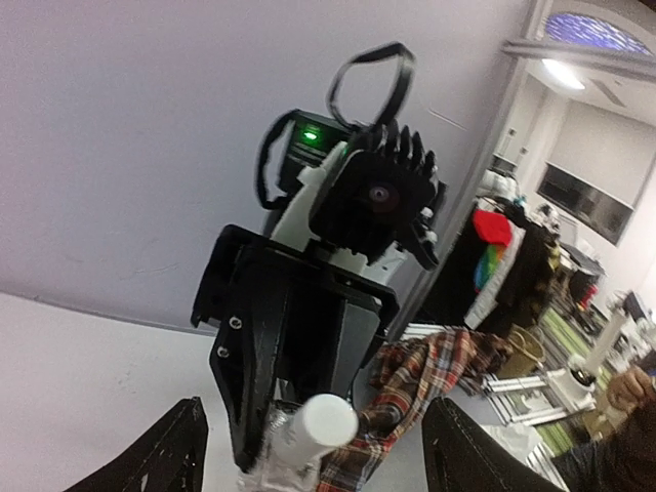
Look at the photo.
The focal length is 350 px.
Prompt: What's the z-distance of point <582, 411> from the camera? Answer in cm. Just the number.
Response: 71.6

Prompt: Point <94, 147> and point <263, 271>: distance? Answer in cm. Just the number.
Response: 53.4

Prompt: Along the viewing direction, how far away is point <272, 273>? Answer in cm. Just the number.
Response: 15.5

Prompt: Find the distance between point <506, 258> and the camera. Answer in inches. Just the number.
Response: 50.0

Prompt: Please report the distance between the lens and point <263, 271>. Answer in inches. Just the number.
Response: 6.1

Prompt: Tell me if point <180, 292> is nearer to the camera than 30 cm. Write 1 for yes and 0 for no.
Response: 0

